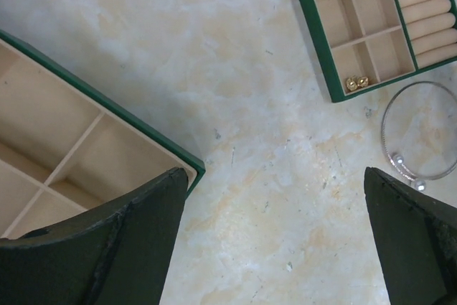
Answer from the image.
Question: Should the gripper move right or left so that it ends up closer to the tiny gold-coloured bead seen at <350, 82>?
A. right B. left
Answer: A

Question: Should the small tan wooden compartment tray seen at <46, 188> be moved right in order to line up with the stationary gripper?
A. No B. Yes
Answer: B

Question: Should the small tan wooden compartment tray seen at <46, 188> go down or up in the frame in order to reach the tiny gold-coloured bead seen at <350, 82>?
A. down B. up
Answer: B

